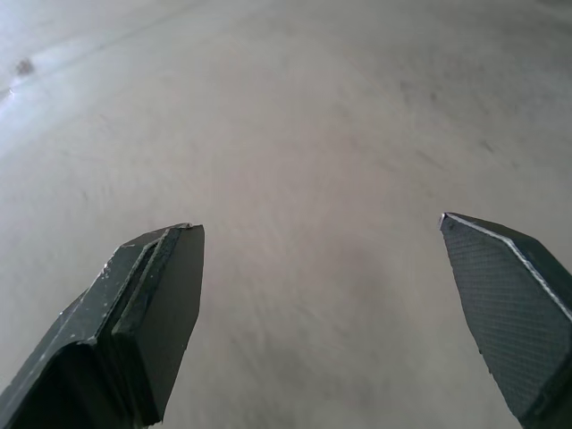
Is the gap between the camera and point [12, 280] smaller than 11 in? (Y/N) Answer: Y.
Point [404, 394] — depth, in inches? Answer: 4.0 in.
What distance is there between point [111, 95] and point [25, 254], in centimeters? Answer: 9.2 cm.
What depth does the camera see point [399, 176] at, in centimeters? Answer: 15.6 cm.
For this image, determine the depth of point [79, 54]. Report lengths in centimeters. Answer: 19.7 cm.
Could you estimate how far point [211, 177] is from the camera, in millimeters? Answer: 148 mm.
